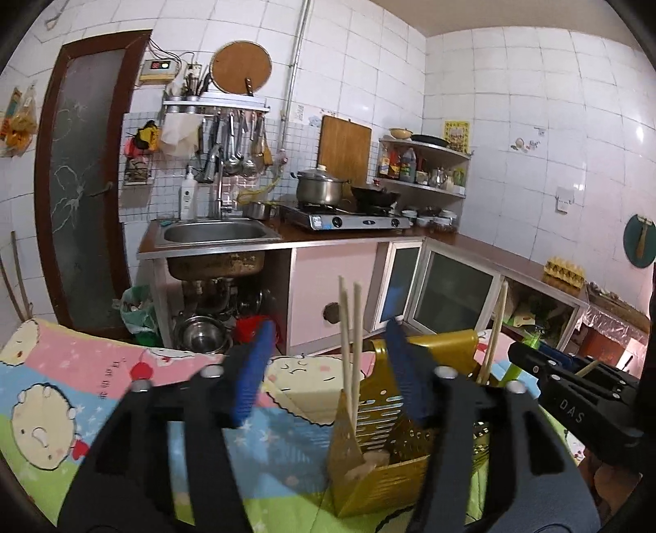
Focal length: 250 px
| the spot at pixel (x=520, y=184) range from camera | 1.37 meters |
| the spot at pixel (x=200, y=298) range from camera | 1.31 meters |
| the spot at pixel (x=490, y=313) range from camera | 1.18 meters |
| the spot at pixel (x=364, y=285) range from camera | 1.44 meters |
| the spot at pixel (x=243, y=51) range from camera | 1.02 meters |
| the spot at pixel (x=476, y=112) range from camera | 1.53 meters |
